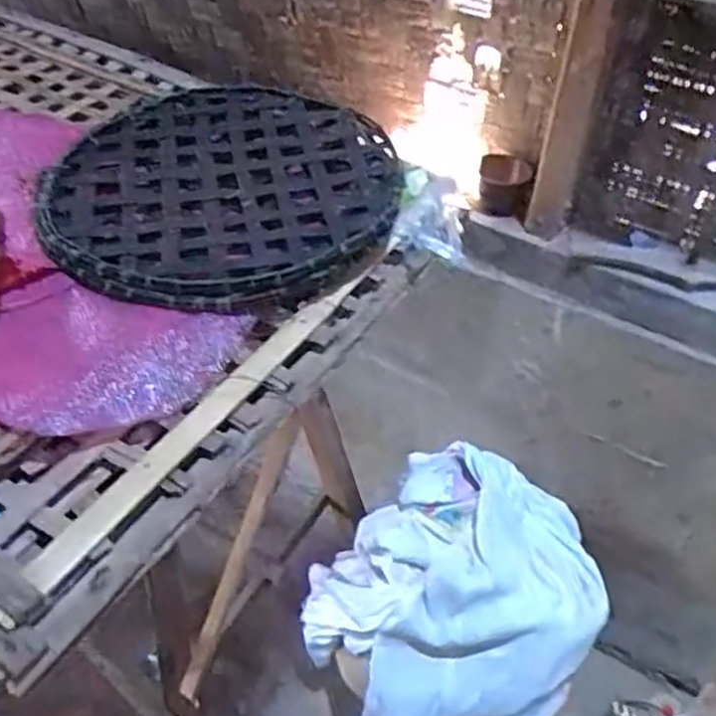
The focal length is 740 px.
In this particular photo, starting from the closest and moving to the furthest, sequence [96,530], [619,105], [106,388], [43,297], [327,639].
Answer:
[96,530] → [106,388] → [43,297] → [619,105] → [327,639]

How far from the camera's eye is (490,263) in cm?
106.0

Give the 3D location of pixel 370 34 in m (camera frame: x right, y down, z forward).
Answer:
(0.018, -0.476, 1.090)

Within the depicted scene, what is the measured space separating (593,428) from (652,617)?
45.9cm

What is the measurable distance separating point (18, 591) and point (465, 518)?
2.757 feet

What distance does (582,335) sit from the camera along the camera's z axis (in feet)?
3.414

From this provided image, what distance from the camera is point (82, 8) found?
1375mm

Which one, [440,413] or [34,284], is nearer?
[34,284]

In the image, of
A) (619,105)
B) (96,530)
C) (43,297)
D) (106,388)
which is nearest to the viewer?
(96,530)

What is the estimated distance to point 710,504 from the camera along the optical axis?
112.8 centimetres

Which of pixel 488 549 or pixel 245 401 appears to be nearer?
pixel 245 401

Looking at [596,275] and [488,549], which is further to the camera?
[488,549]

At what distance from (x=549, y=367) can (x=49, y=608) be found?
79.6 cm

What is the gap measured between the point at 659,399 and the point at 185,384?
0.693 meters

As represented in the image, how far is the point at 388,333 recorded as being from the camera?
1.281 meters

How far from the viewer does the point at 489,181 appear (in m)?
1.049

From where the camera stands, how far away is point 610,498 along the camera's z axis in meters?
1.218

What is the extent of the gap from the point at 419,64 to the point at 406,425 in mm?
615

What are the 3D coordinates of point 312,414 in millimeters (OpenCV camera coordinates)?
(-76, 94, 1237)

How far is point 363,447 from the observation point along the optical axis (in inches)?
57.64

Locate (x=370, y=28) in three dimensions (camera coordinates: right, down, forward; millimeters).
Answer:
(18, -481, 1082)

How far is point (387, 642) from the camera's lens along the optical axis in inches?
45.92

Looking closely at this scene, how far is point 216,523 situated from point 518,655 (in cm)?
74.3
